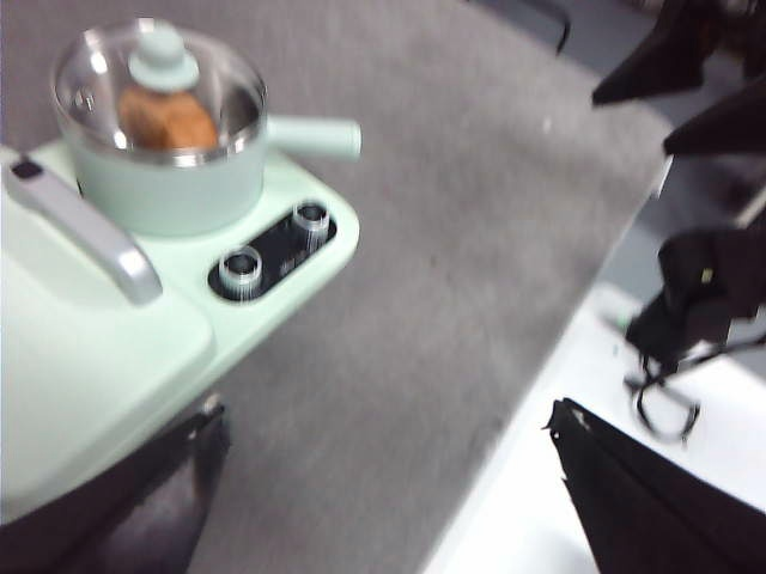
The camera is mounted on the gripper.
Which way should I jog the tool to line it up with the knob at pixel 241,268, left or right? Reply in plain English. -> Should be left.
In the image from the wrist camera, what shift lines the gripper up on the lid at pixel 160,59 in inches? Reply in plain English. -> Slide 6.6in to the left and 3.4in up.
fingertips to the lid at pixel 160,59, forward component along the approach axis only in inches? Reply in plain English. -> Estimated 12.6in.
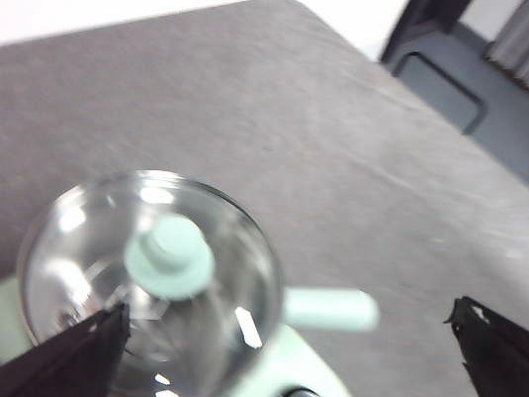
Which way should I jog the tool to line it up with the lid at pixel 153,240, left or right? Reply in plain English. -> Should be left.
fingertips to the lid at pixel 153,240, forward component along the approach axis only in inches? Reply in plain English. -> Estimated 4.9in.
